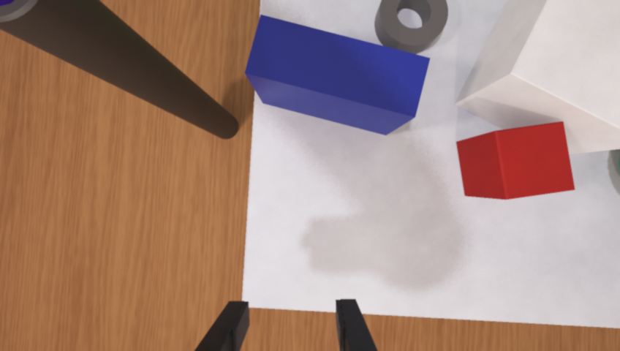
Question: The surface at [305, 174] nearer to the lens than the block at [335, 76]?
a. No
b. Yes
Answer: a

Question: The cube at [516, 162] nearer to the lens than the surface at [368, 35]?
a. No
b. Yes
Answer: b

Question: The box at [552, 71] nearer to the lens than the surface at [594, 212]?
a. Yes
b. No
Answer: a

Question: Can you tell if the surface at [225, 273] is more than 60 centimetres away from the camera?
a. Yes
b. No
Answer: a

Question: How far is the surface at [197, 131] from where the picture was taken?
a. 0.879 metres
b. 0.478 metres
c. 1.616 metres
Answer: a

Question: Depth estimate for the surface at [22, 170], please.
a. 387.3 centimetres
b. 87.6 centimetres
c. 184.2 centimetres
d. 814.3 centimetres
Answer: b

